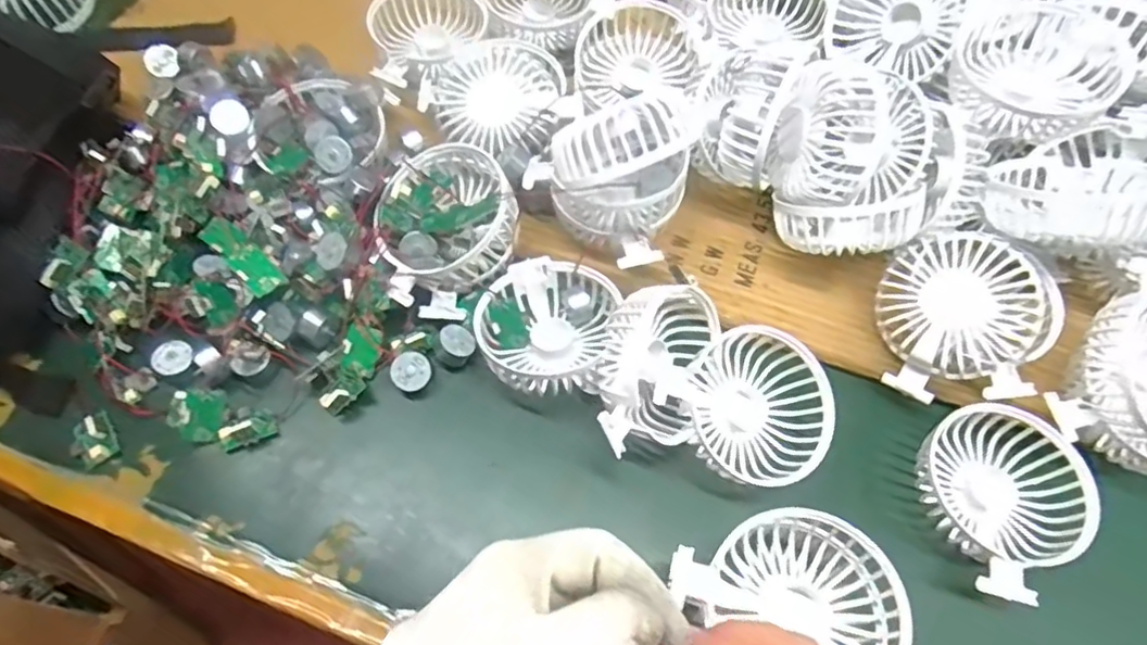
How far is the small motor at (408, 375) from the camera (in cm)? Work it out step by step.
Edges: (410, 350), (410, 394)
Actual size: about 2.6 cm
Size in the image = 394 - 350 = 44 px
Focal length: about 660 px
Distance from the camera = focal length * actual size / size in the image = 660 * 2.6 / 44 = 39.0 cm
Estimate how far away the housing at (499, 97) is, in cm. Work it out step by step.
Edges: (432, 92), (566, 92)
Actual size: about 9.1 cm
Size in the image = 566 - 432 = 134 px
Distance from the camera = focal length * actual size / size in the image = 660 * 9.1 / 134 = 44.8 cm
